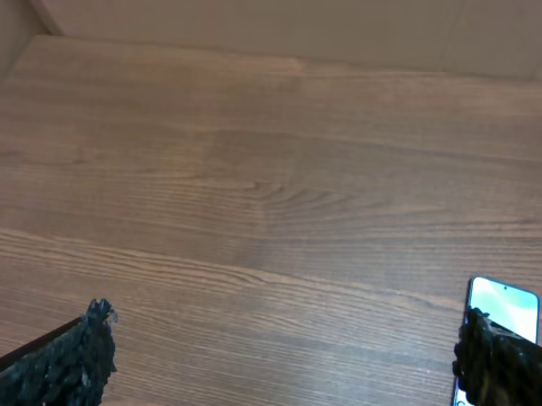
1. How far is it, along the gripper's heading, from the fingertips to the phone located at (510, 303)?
25.2 cm.
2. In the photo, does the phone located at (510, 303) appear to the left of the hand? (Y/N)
N.
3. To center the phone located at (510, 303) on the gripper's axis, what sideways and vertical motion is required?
25.2 cm to the right, then 21.3 cm down.
